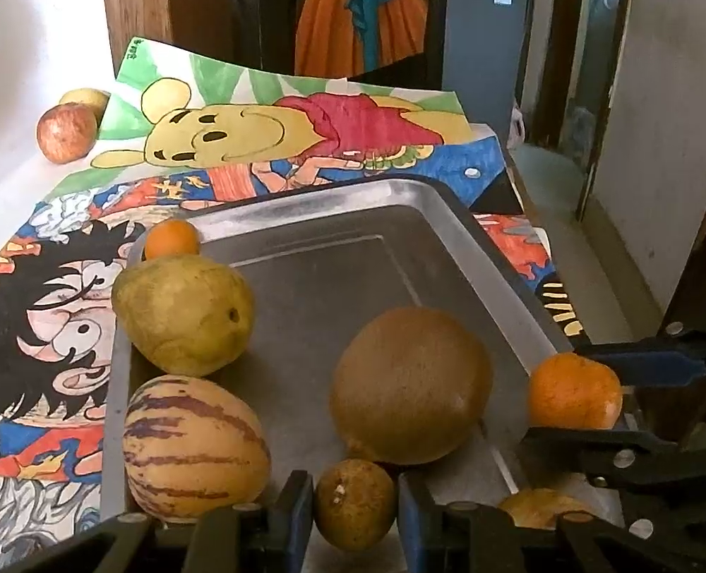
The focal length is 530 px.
Q1. What's the length of the vector from the grey metal tray at (350, 262) to the small round brown fruit at (354, 505) in metres? Reply in plain English.
A1. Best guess: 0.178 m.

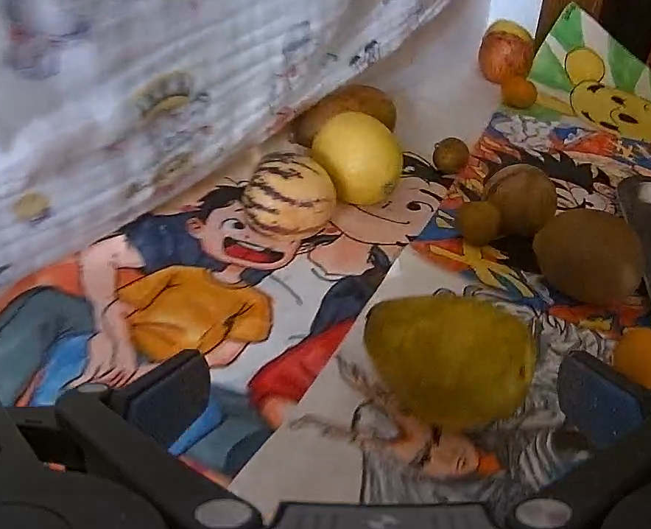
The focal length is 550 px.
Q2. What's the length of the vector from the kiwis at (590, 255) to the lemon at (358, 155) in metres? Reply in plain English.
A2. Best guess: 0.148 m.

